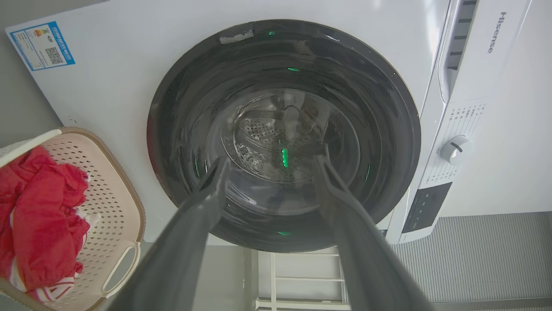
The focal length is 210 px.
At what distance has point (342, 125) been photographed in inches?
15.11

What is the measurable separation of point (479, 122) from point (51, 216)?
844mm

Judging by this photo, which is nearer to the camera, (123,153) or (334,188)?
(334,188)

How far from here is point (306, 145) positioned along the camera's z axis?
1.519ft

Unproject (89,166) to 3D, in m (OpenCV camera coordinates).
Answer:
(-0.392, 0.039, 0.434)

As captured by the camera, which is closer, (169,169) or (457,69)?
(457,69)

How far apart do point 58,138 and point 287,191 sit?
472mm

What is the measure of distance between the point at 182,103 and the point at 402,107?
14.16 inches

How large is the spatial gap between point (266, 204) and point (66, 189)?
1.423ft

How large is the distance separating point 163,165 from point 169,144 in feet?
0.167

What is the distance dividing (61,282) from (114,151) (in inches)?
10.59

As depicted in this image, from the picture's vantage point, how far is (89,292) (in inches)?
14.86

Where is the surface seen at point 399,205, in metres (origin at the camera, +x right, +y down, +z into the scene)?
(0.303, 0.139, 0.507)

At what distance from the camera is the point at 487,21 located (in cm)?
29.6

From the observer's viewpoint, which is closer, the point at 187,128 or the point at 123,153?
the point at 187,128

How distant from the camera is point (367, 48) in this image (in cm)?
29.2

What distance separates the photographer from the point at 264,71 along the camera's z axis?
0.323 metres

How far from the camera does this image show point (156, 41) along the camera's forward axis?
33.0 centimetres

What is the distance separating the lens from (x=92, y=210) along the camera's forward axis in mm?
495

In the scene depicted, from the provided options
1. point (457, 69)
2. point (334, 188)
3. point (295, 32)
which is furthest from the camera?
point (457, 69)

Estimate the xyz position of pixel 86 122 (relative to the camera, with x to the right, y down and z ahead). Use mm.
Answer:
(-394, -54, 429)

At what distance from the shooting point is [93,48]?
346mm

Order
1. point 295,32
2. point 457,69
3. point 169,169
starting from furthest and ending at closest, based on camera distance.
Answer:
point 169,169, point 457,69, point 295,32
